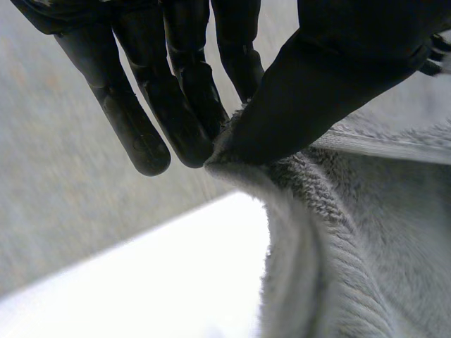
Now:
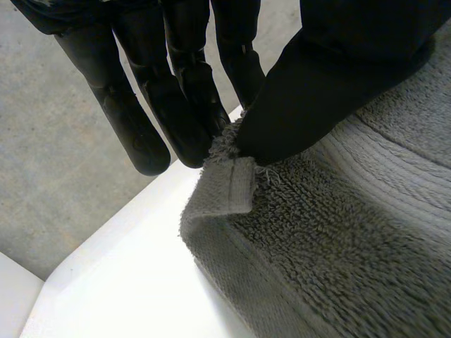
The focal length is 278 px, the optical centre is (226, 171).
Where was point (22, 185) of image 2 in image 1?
[0, 223]
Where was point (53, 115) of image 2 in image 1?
[52, 175]
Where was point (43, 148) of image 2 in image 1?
[33, 197]
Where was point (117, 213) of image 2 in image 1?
[71, 267]
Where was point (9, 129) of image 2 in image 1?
[12, 177]
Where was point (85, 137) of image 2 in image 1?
[71, 198]
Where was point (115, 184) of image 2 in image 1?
[79, 242]
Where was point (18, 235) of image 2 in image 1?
out of view
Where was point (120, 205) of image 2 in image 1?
[76, 261]
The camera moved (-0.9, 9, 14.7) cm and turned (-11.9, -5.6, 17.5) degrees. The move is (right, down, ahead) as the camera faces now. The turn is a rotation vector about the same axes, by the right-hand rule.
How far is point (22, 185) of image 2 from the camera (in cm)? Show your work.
In image 1: (0, 223)
Lens distortion: small
With the camera's turn undone = (0, 223) rotated by (11.9, 5.6, -17.5) degrees = (64, 219)
Parallax in x = 64 - 22 = 42 px
Pixels from centre = 64 - 226 = -162 px
Depth = (focal length * move right - pixels from centre * move ahead) / parallax = (278 * (-0.9) - (-162) * 14.7) / 42 = (-250.2 - (-2381.4)) / 42 = 2131.2 / 42 = 50.7 cm
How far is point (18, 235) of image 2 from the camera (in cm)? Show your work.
In image 1: out of view, so can't triangulate
Depth ≈ 52.0 cm
